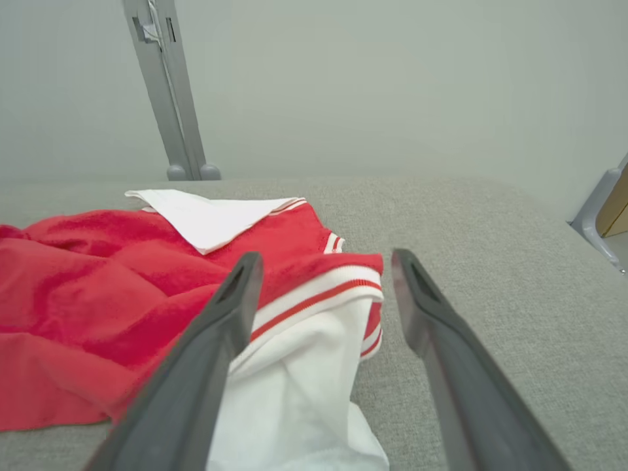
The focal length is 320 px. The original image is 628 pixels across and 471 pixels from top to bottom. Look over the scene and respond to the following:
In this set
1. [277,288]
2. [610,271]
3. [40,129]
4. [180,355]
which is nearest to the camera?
[180,355]

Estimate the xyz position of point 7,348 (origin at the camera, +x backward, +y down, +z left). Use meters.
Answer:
(-0.170, 0.062, 0.168)

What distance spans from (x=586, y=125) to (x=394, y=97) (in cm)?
43.5

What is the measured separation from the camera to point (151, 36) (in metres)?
0.513

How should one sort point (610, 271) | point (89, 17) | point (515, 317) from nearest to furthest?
1. point (515, 317)
2. point (610, 271)
3. point (89, 17)

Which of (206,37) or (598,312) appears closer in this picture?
(598,312)

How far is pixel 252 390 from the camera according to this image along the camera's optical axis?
17.2 cm

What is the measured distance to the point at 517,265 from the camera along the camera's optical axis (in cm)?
29.5

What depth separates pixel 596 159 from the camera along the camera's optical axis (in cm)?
72.4

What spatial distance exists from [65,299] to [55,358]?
4.9cm

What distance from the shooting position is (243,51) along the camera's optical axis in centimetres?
53.5

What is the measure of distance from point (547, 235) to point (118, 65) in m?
0.675

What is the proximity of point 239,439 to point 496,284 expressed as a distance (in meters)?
0.230

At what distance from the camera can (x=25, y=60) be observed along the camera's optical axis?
1.692ft

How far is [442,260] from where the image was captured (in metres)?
0.291

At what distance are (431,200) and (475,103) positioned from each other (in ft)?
1.231

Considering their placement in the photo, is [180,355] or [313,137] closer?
[180,355]

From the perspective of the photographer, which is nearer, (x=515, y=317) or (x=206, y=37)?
(x=515, y=317)

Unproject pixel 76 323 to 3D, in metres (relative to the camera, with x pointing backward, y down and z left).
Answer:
(-0.193, 0.053, 0.143)

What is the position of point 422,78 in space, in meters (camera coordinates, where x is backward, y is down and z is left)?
(-0.584, -0.287, -0.199)

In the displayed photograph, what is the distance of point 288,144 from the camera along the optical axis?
647 millimetres

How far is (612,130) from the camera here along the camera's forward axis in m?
0.677

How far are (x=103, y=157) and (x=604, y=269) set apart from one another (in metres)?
0.799
